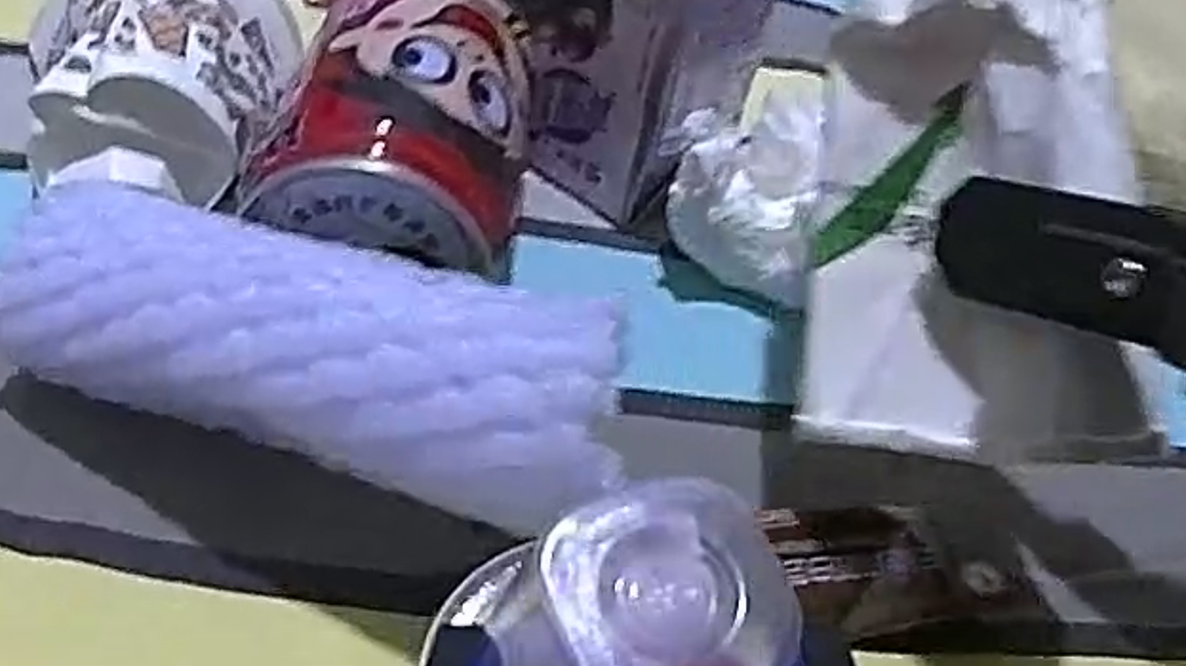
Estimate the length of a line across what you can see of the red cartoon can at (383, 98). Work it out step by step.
Real span ≈ 4.3 cm
Edge pixels: (300, 78), (526, 132)
Span in pixels = √((526 - 300)² + (132 - 78)²) = 232 px
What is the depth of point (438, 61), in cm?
21.1
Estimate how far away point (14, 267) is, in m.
0.173
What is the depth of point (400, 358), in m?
0.168
